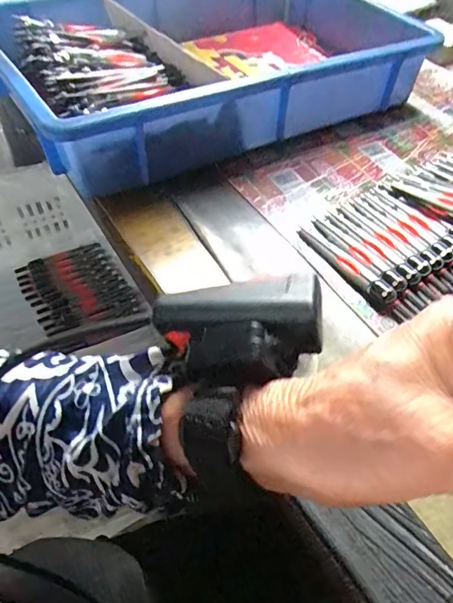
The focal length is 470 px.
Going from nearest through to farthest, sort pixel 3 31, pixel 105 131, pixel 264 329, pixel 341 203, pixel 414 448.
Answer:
pixel 414 448, pixel 264 329, pixel 105 131, pixel 341 203, pixel 3 31

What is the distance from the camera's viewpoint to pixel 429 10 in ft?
2.311

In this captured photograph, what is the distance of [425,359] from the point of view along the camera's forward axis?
0.477 feet

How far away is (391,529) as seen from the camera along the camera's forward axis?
237 mm

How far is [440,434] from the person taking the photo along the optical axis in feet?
0.431

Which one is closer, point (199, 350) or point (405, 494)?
point (405, 494)

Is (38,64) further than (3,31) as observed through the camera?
No

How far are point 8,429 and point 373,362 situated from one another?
168 millimetres

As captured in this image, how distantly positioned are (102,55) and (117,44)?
3.4 cm

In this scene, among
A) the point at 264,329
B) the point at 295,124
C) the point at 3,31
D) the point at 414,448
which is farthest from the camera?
the point at 3,31

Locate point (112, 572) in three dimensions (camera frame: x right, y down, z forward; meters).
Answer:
(-0.084, 0.201, 0.341)

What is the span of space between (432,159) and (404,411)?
1.376 ft

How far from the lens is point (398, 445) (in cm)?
13.5

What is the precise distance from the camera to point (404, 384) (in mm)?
142

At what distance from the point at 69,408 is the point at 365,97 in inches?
18.14

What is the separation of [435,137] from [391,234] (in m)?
0.193

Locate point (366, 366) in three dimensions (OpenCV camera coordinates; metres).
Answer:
(0.047, 0.022, 0.151)

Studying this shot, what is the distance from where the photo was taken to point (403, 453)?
0.135 metres

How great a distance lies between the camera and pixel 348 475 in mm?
144

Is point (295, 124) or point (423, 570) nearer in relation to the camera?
point (423, 570)

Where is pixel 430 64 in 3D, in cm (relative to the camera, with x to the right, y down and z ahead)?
(27.7, -32.0, 63.4)

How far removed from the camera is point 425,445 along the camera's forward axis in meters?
0.132

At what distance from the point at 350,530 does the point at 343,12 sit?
1.941 ft
